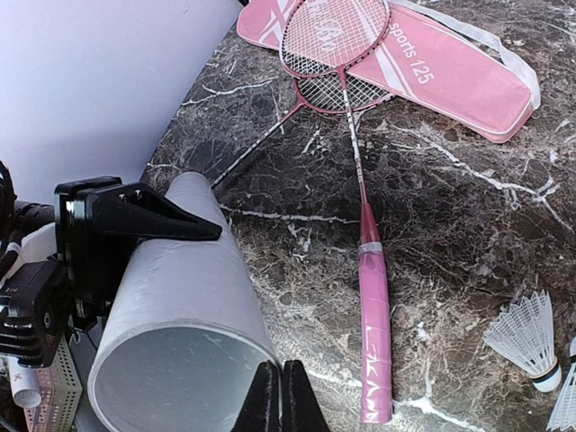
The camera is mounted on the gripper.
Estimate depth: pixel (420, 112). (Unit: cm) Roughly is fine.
Somewhere near 32 centimetres.
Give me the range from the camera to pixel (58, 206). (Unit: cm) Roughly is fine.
It's 15 centimetres away.
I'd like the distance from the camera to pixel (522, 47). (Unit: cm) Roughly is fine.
Depth: 26 centimetres.
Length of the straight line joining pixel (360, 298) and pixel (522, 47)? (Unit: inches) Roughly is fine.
roughly 14 inches
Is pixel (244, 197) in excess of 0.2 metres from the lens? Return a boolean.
true
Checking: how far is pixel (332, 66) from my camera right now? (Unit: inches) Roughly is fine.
Its depth is about 16 inches.
